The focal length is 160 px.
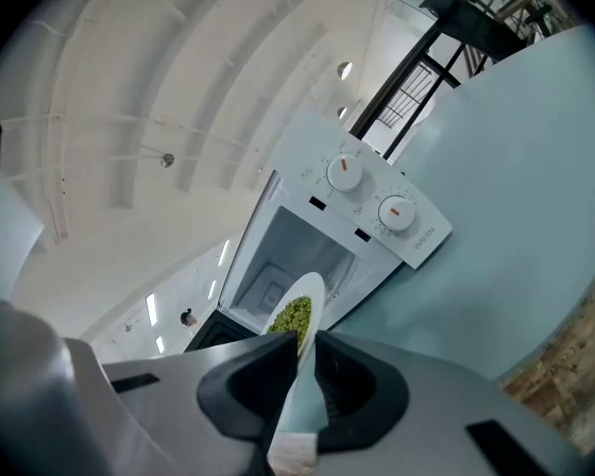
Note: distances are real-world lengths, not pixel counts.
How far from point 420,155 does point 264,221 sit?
543 millimetres

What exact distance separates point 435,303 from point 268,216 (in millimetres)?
256

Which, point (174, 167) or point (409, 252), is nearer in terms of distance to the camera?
point (409, 252)

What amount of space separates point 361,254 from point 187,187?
403.8 cm

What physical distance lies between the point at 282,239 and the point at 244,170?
4.59 m

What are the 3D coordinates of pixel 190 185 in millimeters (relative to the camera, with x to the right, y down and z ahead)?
(-2402, -1208, 3212)

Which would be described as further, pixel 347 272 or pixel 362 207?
pixel 347 272

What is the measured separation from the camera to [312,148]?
16.7 cm

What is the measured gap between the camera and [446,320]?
0.12 meters

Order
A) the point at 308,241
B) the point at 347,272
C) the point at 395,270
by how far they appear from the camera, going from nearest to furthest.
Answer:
1. the point at 395,270
2. the point at 347,272
3. the point at 308,241

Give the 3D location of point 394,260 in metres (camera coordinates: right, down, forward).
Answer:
(0.152, 0.034, 0.225)

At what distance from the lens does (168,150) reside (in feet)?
7.35

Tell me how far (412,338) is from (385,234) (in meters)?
0.14

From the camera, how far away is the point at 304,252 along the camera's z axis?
1.839 ft

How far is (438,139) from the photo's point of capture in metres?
0.35

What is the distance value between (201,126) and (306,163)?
366.6 centimetres

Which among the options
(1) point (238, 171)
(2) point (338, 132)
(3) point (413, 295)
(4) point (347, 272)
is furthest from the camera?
(1) point (238, 171)

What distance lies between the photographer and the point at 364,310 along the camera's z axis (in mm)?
266

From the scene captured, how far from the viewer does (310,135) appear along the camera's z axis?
163 millimetres

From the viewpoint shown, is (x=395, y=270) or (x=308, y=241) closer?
(x=395, y=270)

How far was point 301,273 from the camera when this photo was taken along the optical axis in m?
0.59

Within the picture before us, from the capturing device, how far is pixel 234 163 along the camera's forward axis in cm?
392.4

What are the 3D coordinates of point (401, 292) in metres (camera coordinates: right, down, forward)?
(0.160, 0.083, 0.212)
